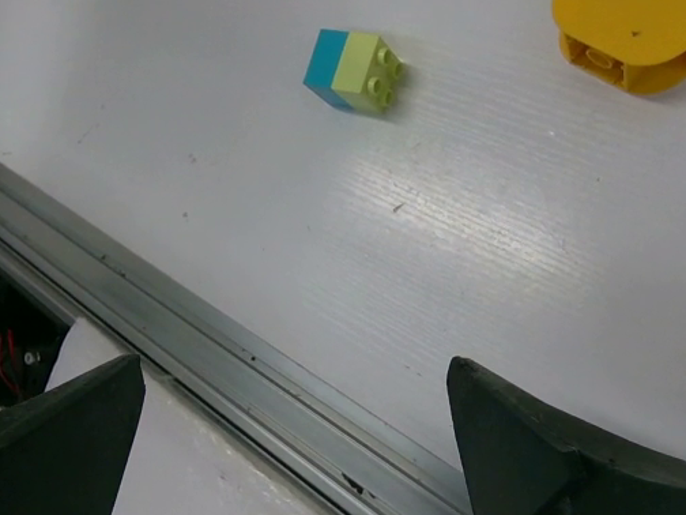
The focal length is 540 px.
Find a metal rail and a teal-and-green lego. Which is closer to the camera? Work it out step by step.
Metal rail: at (276, 388), depth ≈ 33.5 cm
Teal-and-green lego: at (353, 71), depth ≈ 28.4 cm
Depths: 28.4 < 33.5
Answer: teal-and-green lego
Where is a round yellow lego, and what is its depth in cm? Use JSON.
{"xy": [629, 25], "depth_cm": 21.9}
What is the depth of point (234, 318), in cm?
35.3
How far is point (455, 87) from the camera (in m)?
0.287
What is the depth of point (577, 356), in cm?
24.8
